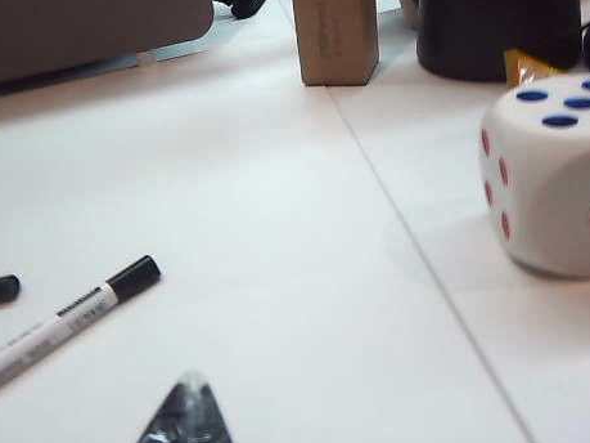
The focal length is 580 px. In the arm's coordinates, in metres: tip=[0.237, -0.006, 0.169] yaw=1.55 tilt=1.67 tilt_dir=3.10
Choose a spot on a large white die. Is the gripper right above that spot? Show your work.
Large white die: at (566, 173)
Spot straight below the gripper: below the image
Error right in the image ≈ 0.143 m
Error up in the image ≈ 0.174 m
Image right, in the arm's axes = (cos(yaw), sin(yaw)) = (cos(1.55), sin(1.55)) = (0.021, 1.000)
Image up, in the arm's axes = (-sin(yaw), cos(yaw)) = (-1.000, 0.021)
Move = error right × image right + error up × image up = 0.143 × (0.021, 1.000) + 0.174 × (-1.000, 0.021) = (-0.171, 0.147) m
Goal = tip + move = (0.237, -0.006) + (-0.171, 0.147) = (0.066, 0.141) m
Distance to move = √((-0.171)² + 0.147²) = 0.225 m
Lined up (within 0.02 m)? 0.225 ≥ 0.02, so no
